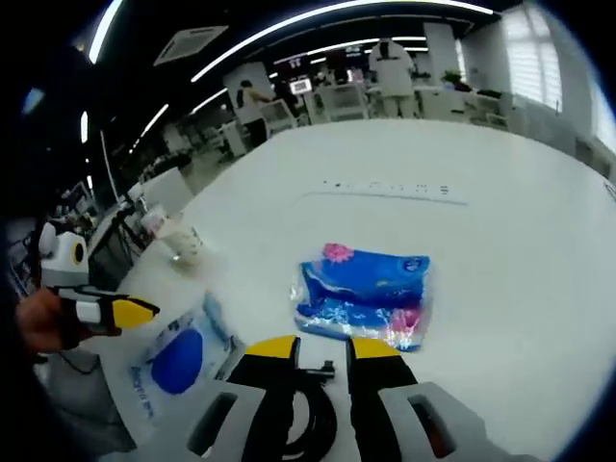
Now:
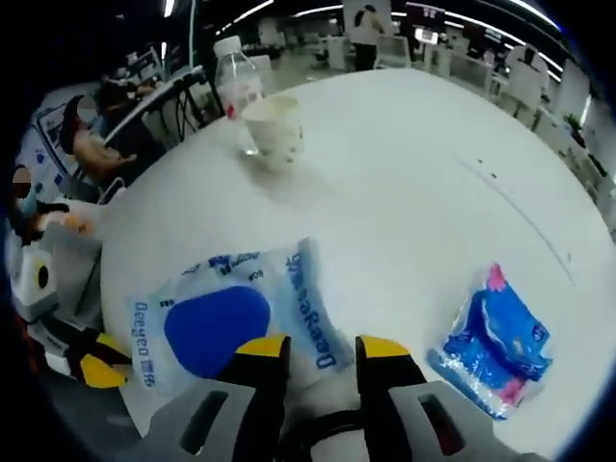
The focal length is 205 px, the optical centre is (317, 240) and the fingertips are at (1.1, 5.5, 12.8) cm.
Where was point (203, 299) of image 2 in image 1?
[169, 347]
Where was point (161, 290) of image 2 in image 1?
[146, 355]
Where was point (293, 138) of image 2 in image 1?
[189, 238]
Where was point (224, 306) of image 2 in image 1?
[179, 345]
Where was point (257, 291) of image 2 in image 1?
[193, 329]
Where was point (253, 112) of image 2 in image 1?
[163, 231]
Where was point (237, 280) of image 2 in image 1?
[182, 328]
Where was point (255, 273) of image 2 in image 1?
[190, 320]
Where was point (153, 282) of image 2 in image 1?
[141, 355]
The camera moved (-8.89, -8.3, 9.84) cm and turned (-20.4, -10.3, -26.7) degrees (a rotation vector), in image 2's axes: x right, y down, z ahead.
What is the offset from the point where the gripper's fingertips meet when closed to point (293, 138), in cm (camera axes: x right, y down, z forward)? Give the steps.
In image 1: (189, 238)
Lens distortion: too large to triangulate
Depth by eye ≈ 19.9 cm
Right of the camera ≈ -2.6 cm
Down from the camera ≈ -11.0 cm
Offset = (right, down, depth) − fingertips = (-2.6, -11.0, 19.9) − (1.1, 5.5, 12.8) = (-3.7, -16.5, 7.1) cm
Would the fingertips close on that exact spot? no
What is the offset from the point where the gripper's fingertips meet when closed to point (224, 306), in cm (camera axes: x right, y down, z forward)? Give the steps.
In image 1: (179, 345)
Lens distortion: large, but it mostly cancels out here
With the camera's turn undone = (179, 345) rotated by (20.4, 10.3, 26.7) degrees = (221, 208)
Parallax in y = 208 − 306 = -98 px
Pixels from centre = 208 − 240 = -32 px
Depth = (focal length × move down − pixels from centre × move ahead) / parallax = (205 × (-8.3) − (-32) × 9.84) / (-98) = (-1701.5 − (-314.88)) / (-98) = -1386.62 / (-98) = 14.1 cm
Right of the camera ≈ -7.2 cm
Down from the camera ≈ 5.1 cm
Offset = (right, down, depth) − fingertips = (-7.2, 5.1, 14.1) − (1.1, 5.5, 12.8) = (-8.3, -0.4, 1.3) cm
Would the fingertips close on that exact spot? no
